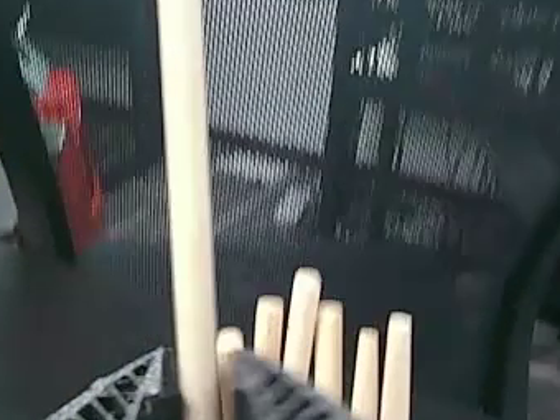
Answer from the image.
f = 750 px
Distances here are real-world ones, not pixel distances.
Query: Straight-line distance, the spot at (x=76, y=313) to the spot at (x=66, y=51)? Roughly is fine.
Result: Measured in 3D, the distance from the spot at (x=76, y=313) to the spot at (x=66, y=51) is 16cm.
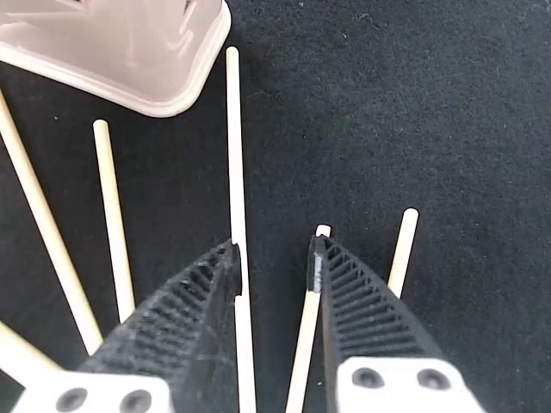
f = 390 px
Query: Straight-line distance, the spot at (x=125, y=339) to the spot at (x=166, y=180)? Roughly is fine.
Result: Measured in 3D, the distance from the spot at (x=125, y=339) to the spot at (x=166, y=180) is 9cm.
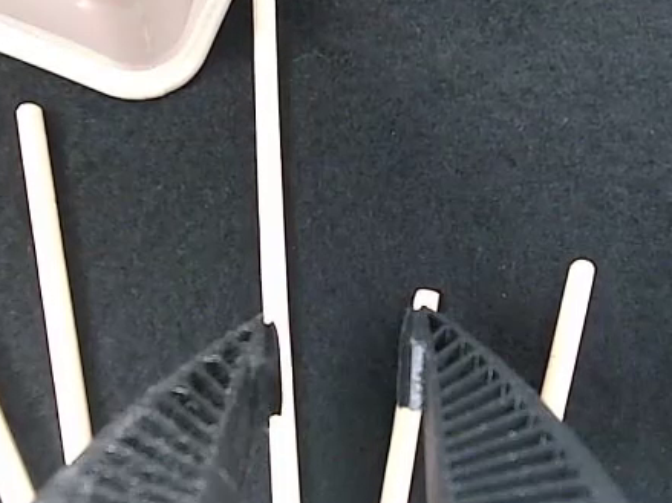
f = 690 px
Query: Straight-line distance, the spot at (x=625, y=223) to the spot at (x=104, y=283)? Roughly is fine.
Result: Measured in 3D, the distance from the spot at (x=625, y=223) to the spot at (x=104, y=283) is 13cm.
